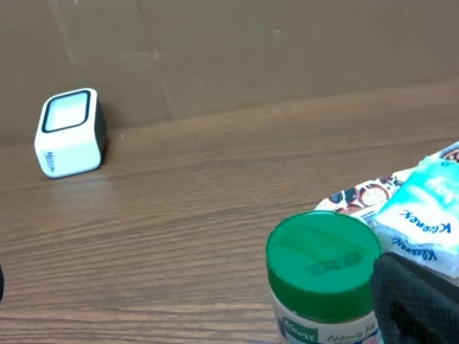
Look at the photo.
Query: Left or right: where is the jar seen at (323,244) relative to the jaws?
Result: Right.
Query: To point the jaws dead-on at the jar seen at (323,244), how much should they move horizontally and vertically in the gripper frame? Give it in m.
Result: Right by 0.08 m, then down by 0.08 m.
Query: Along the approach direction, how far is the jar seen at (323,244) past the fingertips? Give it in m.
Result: 0.10 m.
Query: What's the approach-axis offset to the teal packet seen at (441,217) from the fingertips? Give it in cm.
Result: 10 cm.
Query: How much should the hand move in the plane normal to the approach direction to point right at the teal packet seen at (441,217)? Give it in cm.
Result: Right by 14 cm, then down by 6 cm.
